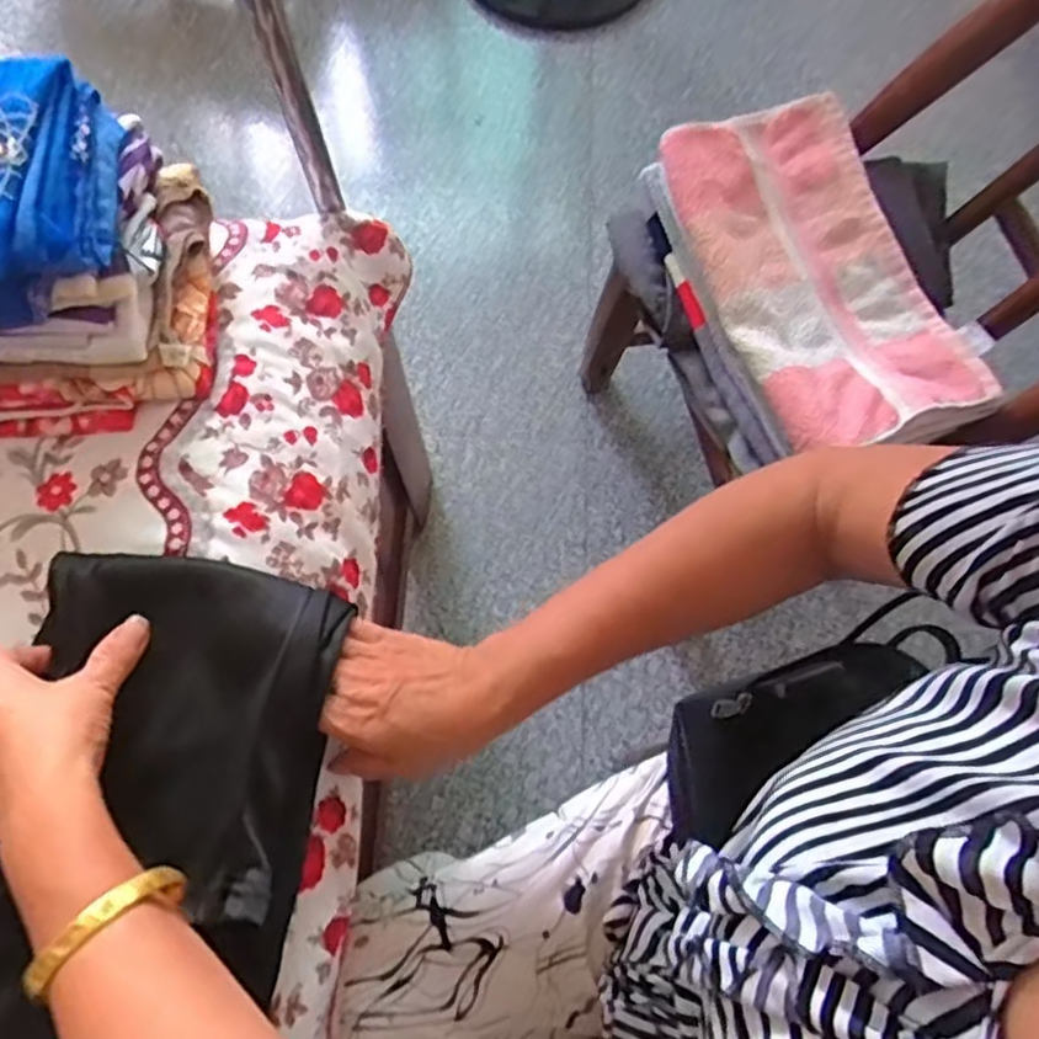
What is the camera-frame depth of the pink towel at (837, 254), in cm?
63.4
